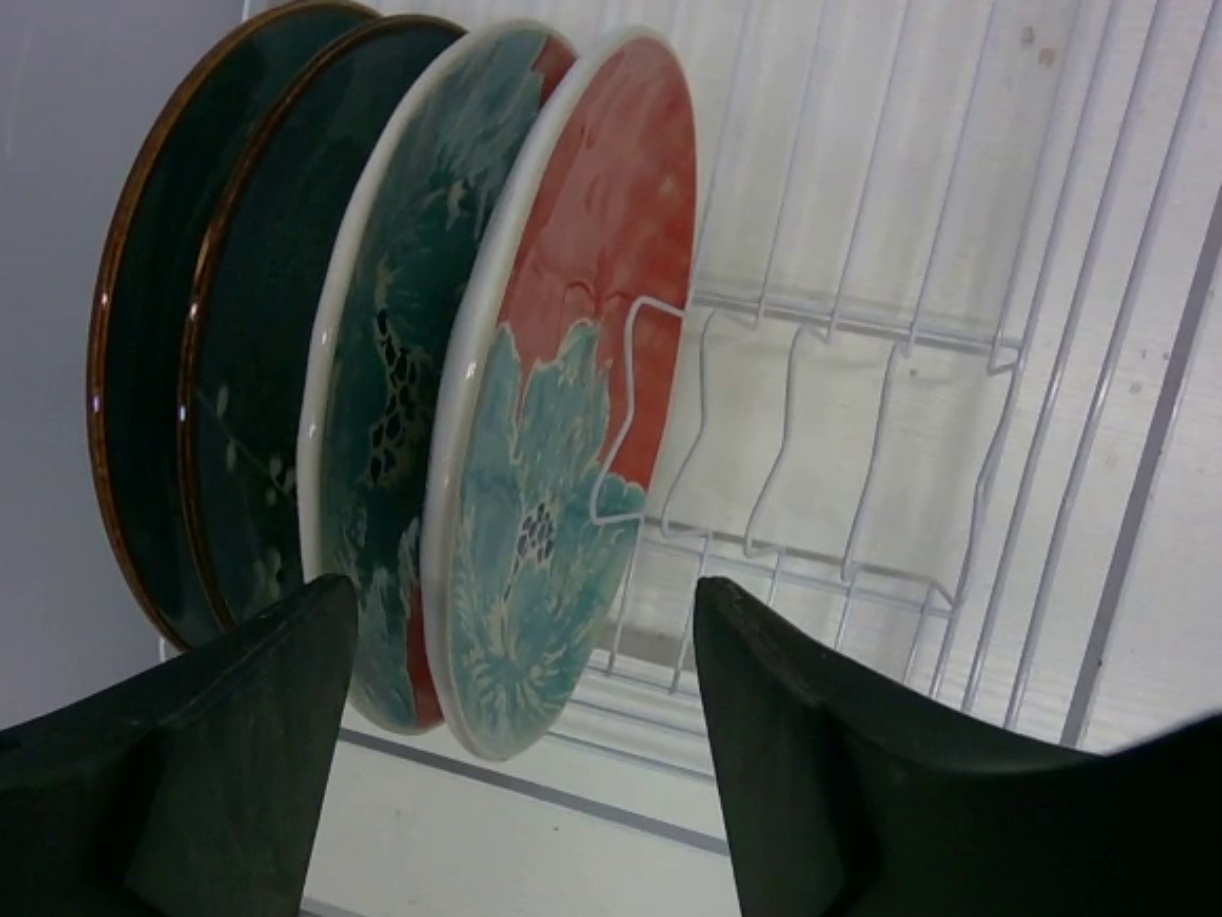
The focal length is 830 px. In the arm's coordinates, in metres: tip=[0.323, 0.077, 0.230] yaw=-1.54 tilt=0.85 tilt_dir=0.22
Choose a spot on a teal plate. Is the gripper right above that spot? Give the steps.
Teal plate: at (283, 205)
Going straight down, the gripper lands at: (645, 512)
Gap right in the image ≈ -0.061 m
Gap up in the image ≈ 0.080 m
Image right, in the arm's axes = (cos(yaw), sin(yaw)) = (cos(-1.54), sin(-1.54)) = (0.031, -1.000)
Image up, in the arm's axes = (-sin(yaw), cos(yaw)) = (1.000, 0.031)
Move = gap right × image right + gap up × image up = -0.061 × (0.031, -1.000) + 0.080 × (1.000, 0.031) = (0.078, 0.063) m
Goal = tip + move = (0.323, 0.077) + (0.078, 0.063) = (0.401, 0.140) m
Distance to move = √(0.078² + 0.063²) = 0.100 m
Lined up (within 0.02 m)? 0.100 ≥ 0.02, so no
